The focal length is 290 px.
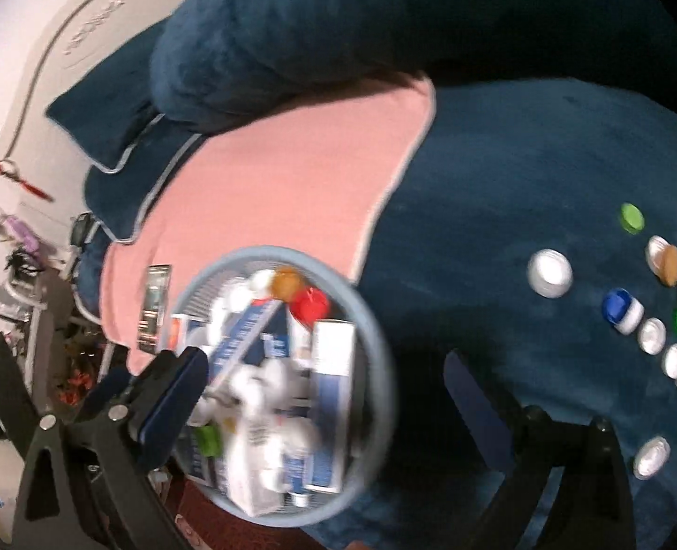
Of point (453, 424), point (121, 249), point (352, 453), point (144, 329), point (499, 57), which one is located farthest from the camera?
point (121, 249)

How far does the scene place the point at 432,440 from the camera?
20.9 cm

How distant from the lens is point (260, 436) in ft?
0.63

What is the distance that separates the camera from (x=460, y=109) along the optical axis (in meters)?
0.32

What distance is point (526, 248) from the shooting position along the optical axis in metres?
0.23

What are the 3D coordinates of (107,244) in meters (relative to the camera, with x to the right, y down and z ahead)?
(-0.584, -0.077, 0.559)

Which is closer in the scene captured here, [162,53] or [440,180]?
[440,180]

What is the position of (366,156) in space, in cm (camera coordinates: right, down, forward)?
(3.7, -14.9, 34.4)

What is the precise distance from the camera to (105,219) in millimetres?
519

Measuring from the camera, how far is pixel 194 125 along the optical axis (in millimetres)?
512

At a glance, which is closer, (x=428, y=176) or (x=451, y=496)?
(x=451, y=496)

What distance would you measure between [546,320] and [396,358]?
0.14 metres

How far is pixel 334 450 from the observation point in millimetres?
174

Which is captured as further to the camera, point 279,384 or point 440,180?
point 440,180

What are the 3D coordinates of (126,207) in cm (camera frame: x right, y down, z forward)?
(-46.8, -15.2, 50.4)

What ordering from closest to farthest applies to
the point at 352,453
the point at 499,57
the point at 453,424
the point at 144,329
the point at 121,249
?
the point at 352,453, the point at 453,424, the point at 499,57, the point at 144,329, the point at 121,249

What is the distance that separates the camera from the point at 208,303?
0.943 feet

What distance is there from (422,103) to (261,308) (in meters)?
0.34

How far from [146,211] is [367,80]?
0.51 metres

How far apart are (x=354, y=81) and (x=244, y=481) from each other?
1.848 ft

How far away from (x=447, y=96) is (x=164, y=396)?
1.462ft

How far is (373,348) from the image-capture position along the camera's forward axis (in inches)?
7.52

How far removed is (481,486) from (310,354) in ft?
0.63
